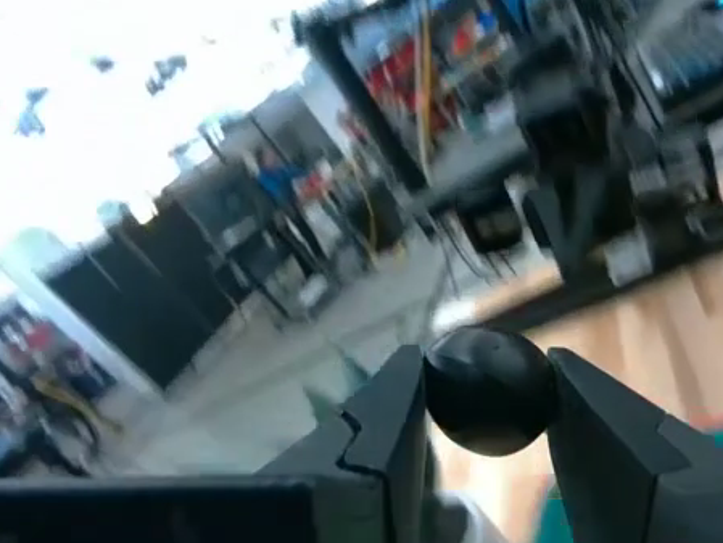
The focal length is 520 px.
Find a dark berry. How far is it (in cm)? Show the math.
Position in the image: (483, 392)
Endpoints: (491, 329), (491, 455)
Span in the image = 455 − 329 = 126 px
Real span ≈ 2.4 cm
Distance from the camera = focal length × real span / span in the image = 520 × 2.4 / 126 = 9.9 cm
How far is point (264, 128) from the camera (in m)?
4.04
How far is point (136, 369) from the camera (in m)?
3.96
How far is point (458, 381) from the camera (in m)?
0.10
